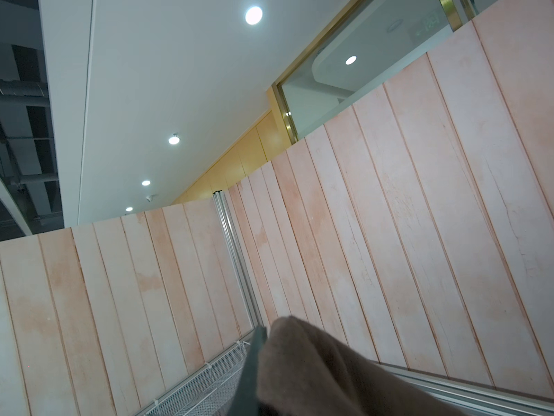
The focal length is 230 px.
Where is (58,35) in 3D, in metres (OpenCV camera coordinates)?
(-1.060, -0.784, 1.065)

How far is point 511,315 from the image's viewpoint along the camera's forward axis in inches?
15.98

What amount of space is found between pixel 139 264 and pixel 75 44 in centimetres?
120.7

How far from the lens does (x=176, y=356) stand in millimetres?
701

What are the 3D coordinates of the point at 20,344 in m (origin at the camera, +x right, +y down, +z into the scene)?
(-0.604, 0.301, 0.524)

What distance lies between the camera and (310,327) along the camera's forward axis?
0.082m

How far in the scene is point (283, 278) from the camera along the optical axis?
759mm

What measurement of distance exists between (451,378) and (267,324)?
0.538 metres

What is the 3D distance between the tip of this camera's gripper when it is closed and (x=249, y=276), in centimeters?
80.9

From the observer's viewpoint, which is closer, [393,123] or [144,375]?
[393,123]

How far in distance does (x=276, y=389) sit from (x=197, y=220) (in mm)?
829

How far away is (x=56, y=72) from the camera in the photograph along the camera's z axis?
1227mm

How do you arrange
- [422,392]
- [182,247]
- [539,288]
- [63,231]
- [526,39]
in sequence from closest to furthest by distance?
[422,392]
[526,39]
[539,288]
[63,231]
[182,247]

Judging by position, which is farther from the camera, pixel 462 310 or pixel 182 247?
pixel 182 247

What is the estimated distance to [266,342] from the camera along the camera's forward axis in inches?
3.19

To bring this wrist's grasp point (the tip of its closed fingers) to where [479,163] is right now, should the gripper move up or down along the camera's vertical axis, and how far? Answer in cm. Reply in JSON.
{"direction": "up", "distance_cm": 11.8}

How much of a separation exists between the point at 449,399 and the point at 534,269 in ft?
0.875

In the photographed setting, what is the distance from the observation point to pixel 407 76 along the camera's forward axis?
1.452 ft

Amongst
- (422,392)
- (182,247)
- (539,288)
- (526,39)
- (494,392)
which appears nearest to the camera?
(422,392)

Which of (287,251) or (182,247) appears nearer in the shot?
(287,251)

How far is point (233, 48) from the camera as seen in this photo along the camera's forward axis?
1.514 meters

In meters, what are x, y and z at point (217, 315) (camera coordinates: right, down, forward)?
(-0.208, 0.346, 0.799)

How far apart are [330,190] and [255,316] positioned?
53.5cm

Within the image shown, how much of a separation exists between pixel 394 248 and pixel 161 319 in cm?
67.7

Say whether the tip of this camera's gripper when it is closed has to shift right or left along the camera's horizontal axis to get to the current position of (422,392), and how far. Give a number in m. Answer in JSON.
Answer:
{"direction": "right", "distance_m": 0.059}

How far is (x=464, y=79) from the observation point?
391 mm

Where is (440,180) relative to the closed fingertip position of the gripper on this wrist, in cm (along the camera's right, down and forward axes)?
(30.4, -9.6, 34.2)
